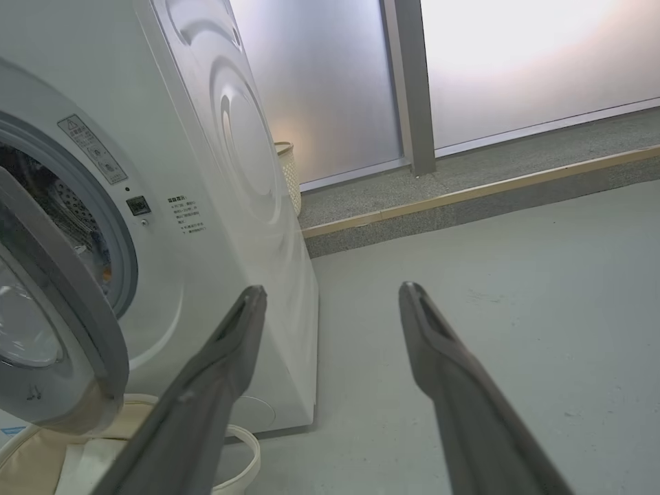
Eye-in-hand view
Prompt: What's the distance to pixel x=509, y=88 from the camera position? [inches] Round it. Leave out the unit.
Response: 52

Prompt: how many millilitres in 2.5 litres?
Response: 2500 ml

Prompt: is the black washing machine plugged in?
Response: The washing machine is white, and no plug is visible.

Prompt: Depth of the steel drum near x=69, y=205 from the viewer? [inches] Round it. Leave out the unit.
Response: 18

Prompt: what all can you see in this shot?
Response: A white front-loading washer with its door open, a cream basket with a pale cloth in it, a small woven basket behind the machine, frosted windows and two dark gripper fingers.

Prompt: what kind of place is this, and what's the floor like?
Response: It looks like a laundry area with a plain grey floor and a low speckled ledge under frosted panes.

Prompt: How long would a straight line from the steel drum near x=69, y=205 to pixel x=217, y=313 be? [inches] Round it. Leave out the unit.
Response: 10

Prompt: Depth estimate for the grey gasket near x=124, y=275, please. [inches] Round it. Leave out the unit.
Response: 19

